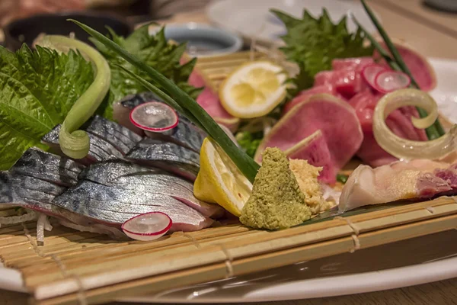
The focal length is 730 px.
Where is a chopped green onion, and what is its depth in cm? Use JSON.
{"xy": [183, 104], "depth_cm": 35.4}
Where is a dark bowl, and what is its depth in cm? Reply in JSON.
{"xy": [60, 27], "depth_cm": 57.5}
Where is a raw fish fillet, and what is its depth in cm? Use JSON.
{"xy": [127, 206], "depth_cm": 35.0}
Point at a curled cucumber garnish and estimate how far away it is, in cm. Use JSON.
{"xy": [84, 101], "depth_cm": 37.0}
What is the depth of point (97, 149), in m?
0.363
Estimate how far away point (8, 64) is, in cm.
37.1
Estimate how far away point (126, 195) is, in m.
0.353
